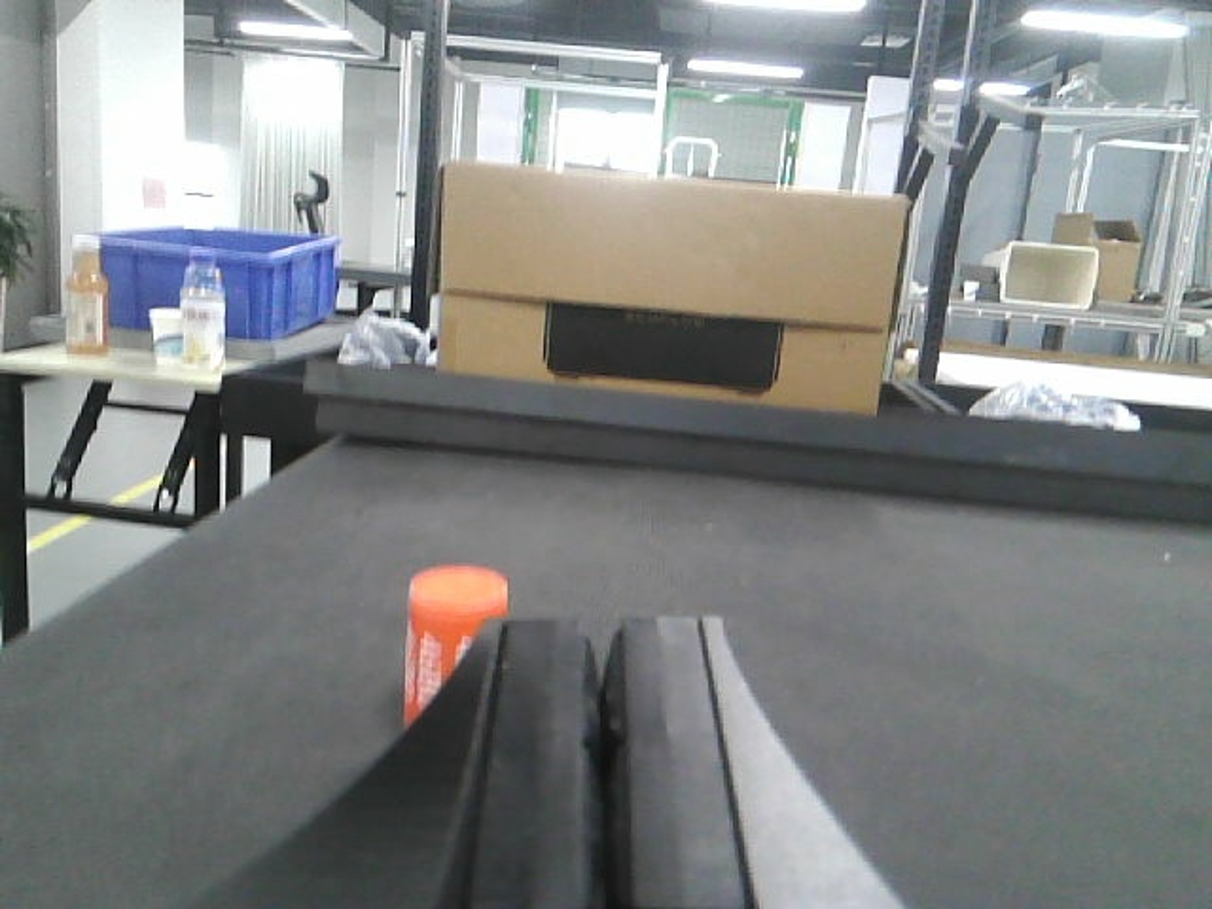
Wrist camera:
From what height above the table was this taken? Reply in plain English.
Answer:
It's 257 millimetres up.
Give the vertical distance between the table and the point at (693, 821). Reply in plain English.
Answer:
It's 208 millimetres up.
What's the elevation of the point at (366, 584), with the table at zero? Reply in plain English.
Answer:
It's 0 millimetres up.
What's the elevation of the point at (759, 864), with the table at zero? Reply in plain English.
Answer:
Its height is 208 millimetres.
